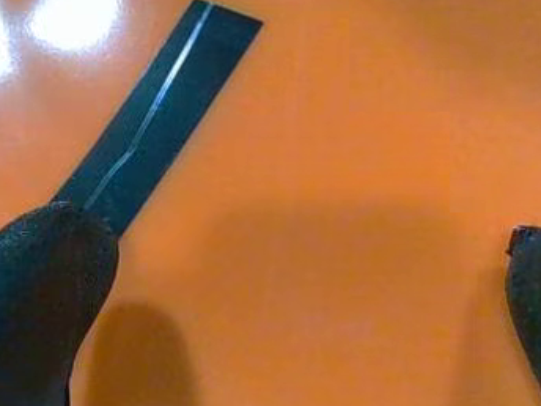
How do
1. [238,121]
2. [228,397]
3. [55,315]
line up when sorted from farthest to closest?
1. [238,121]
2. [228,397]
3. [55,315]

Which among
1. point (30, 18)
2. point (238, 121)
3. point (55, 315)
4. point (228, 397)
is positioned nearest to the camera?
point (55, 315)

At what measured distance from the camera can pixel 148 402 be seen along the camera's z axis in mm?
110

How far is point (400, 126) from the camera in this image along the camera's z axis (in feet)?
0.410

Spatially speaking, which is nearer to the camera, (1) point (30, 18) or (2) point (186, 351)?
(2) point (186, 351)

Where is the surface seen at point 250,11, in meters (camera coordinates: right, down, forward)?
(-0.004, -0.043, 0.143)

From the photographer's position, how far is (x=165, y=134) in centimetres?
13.5

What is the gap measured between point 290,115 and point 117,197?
3.9 cm

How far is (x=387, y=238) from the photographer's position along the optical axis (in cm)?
11.6

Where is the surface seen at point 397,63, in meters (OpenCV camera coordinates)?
(0.026, -0.028, 0.130)

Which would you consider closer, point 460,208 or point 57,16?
point 460,208

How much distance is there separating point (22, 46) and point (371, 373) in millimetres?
110

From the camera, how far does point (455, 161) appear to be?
12.0cm

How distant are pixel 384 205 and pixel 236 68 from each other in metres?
0.045

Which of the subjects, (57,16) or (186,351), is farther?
(57,16)

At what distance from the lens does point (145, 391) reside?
0.111 m

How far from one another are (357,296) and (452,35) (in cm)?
5.7

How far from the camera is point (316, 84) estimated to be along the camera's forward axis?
133 mm

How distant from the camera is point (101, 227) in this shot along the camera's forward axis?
3.91 inches

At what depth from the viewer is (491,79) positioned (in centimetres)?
12.4

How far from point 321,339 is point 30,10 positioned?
10.7 centimetres

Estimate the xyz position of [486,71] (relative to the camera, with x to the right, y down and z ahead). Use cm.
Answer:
(4.2, -2.6, 12.5)

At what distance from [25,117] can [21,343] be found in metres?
0.085
